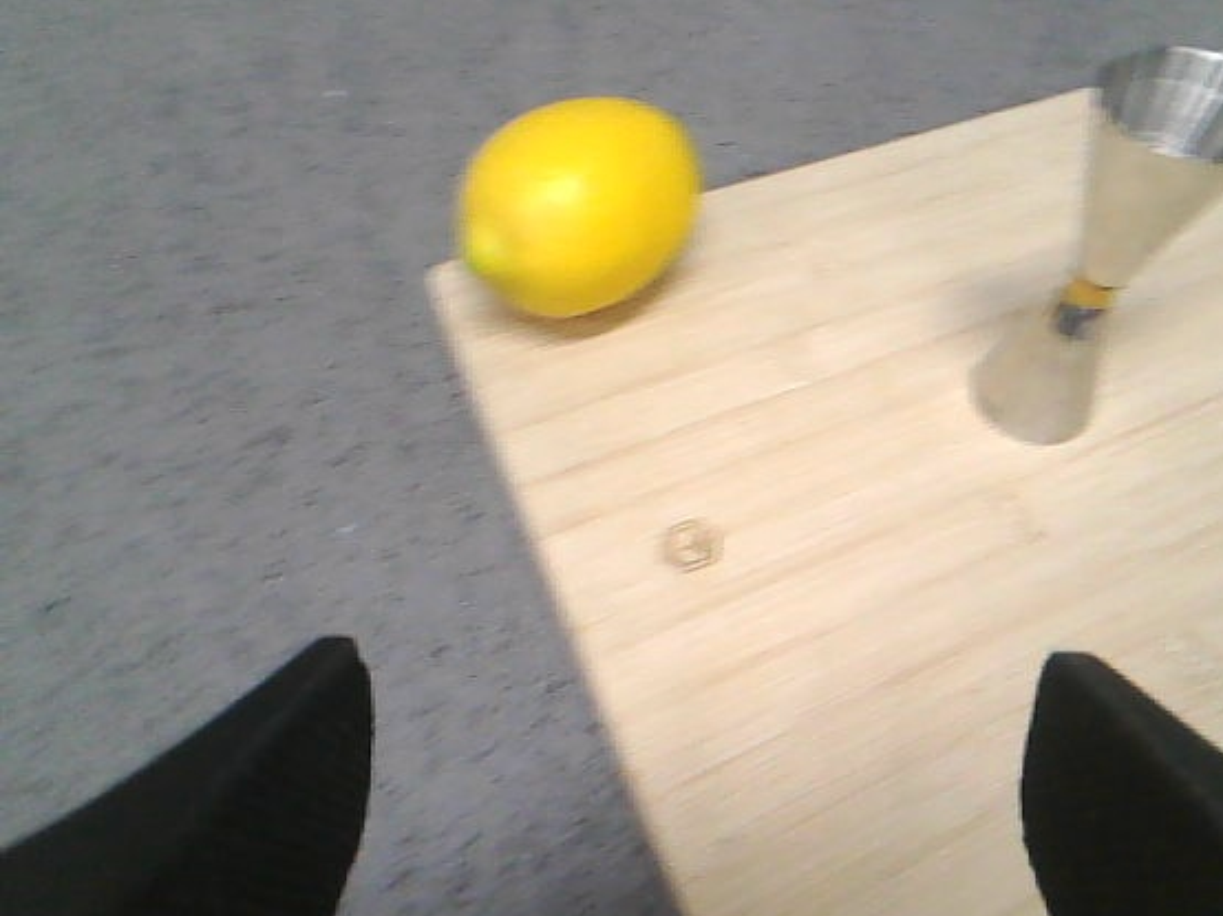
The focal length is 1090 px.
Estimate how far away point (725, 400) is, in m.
0.35
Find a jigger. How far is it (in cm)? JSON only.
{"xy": [1184, 115], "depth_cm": 28.5}
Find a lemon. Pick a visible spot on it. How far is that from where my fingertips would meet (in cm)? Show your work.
Where the fingertips would meet: pixel (703, 722), depth ≈ 11.6 cm
Lemon: pixel (581, 193), depth ≈ 31.9 cm
Ahead = object depth - fingertip depth = 31.9 - 11.6 = 20.3 cm
Right of the fingertips ≈ -3.6 cm
Down from the fingertips ≈ -9.7 cm
Distance = sqrt(ahead^2 + right^2 + down^2) = sqrt(20.3^2 + (-3.6)^2 + (-9.7)^2) = 22.8 cm
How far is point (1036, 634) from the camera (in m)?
0.31
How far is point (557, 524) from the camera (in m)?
0.32
